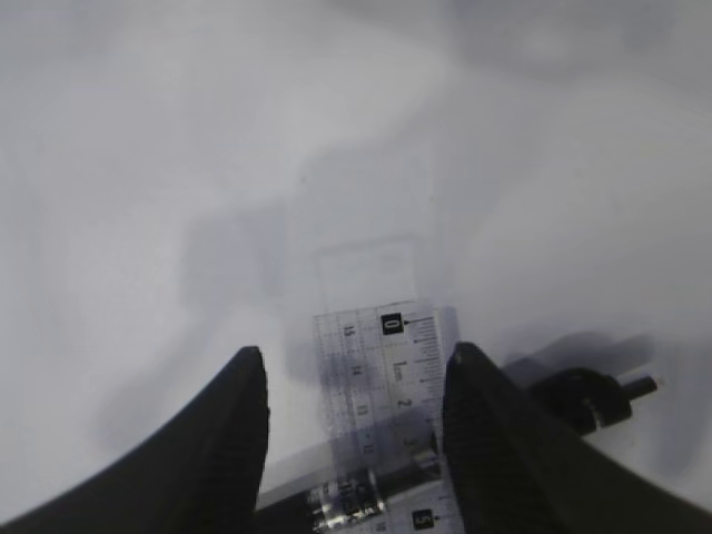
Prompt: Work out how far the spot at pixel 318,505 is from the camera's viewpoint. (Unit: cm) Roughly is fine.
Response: 14 cm.

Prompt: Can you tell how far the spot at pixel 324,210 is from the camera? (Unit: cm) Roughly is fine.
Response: 14 cm.

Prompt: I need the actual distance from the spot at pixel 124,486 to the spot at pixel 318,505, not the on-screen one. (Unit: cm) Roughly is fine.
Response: 8 cm.

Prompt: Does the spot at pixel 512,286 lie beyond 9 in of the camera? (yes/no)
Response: No.

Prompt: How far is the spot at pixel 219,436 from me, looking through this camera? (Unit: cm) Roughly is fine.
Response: 8 cm.

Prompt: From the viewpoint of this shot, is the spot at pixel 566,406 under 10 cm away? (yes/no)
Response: No.

